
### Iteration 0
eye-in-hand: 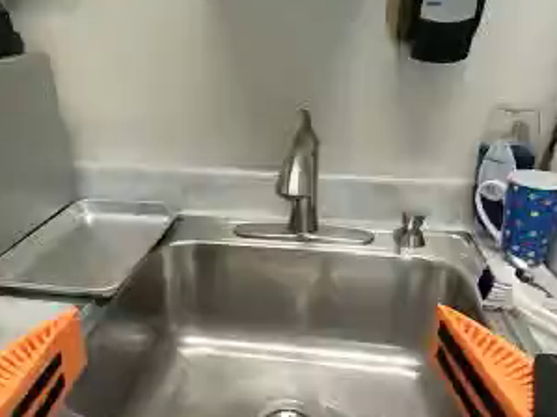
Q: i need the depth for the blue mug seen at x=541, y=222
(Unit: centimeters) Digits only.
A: 71.8

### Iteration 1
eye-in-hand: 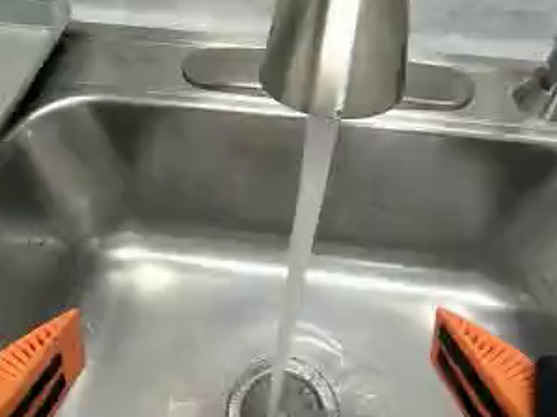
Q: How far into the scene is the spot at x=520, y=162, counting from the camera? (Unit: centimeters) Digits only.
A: 40.0

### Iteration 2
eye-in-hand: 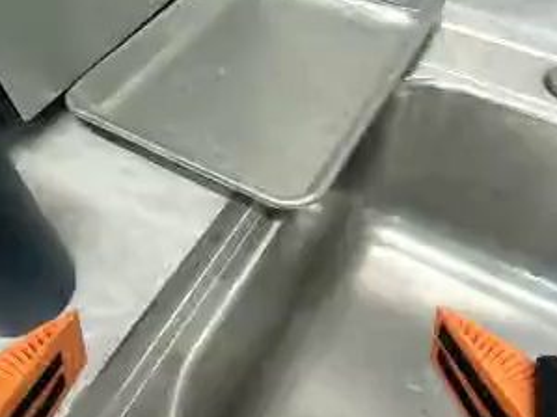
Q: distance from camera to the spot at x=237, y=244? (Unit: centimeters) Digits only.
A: 32.1
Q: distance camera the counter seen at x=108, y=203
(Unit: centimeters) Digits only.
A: 33.6
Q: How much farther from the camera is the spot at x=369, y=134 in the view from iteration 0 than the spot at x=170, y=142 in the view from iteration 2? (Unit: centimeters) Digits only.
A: 51.1
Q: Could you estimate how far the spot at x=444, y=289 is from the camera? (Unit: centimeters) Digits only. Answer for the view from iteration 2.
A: 52.8
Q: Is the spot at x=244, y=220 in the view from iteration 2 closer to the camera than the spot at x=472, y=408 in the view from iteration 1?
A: no
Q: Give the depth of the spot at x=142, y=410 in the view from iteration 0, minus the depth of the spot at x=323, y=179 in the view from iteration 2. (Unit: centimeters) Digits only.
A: 37.6
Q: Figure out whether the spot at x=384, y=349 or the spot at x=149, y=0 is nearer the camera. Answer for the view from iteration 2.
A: spot at x=149, y=0
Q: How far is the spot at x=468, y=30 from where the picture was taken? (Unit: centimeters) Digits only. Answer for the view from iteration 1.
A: 44.9
